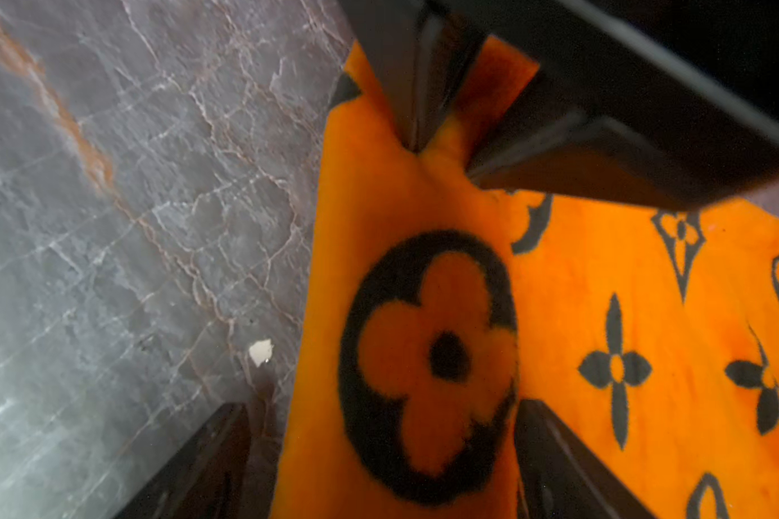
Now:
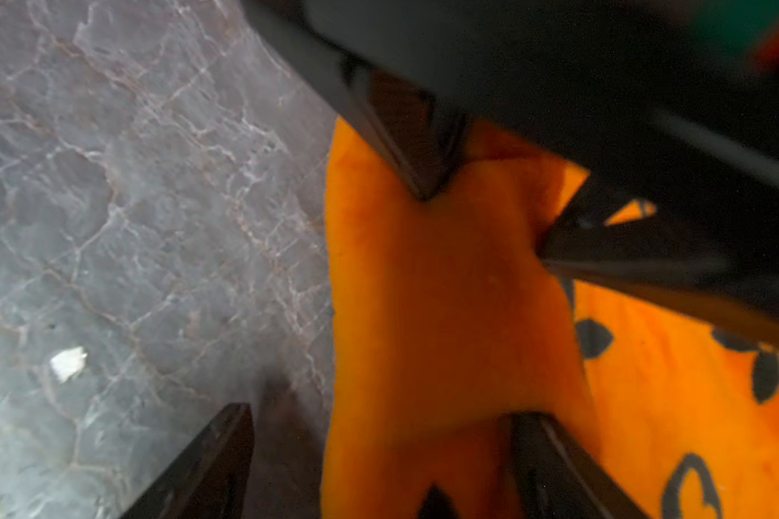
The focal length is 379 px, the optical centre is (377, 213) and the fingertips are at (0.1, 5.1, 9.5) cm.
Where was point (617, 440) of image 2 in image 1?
[653, 458]
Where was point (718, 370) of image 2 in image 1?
[730, 403]
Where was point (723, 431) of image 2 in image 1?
[732, 456]
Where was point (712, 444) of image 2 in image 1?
[724, 466]
